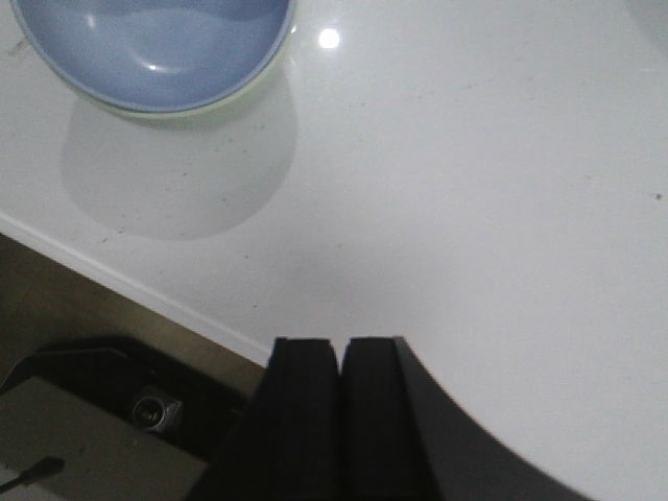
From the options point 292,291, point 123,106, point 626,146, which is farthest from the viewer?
point 626,146

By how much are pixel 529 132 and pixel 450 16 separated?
0.092 meters

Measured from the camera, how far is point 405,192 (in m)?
0.310

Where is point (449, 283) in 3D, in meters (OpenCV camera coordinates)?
(0.069, 0.026, 0.299)

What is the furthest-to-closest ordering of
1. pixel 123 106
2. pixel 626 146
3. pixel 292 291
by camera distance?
pixel 626 146 → pixel 292 291 → pixel 123 106

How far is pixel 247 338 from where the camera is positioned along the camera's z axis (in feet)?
0.945

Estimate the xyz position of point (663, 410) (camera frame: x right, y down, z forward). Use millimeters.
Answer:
(185, 96, 288)

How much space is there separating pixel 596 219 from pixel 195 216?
0.782ft

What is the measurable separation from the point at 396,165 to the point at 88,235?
0.185 meters

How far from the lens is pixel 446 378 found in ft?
0.944

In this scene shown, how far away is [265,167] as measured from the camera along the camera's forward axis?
0.309m

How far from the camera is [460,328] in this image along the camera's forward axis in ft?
0.964

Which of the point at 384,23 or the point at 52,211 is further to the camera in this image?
the point at 384,23

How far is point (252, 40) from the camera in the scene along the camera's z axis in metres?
0.293

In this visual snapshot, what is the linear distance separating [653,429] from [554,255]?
108 mm

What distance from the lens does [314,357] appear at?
10.2cm

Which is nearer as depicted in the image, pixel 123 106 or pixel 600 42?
pixel 123 106

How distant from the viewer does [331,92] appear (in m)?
0.321

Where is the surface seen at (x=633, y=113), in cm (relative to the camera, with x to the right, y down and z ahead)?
(19.0, -7.9, 32.6)

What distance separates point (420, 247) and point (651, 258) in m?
0.137

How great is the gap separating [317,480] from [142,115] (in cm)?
22.7

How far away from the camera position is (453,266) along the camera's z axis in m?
0.301
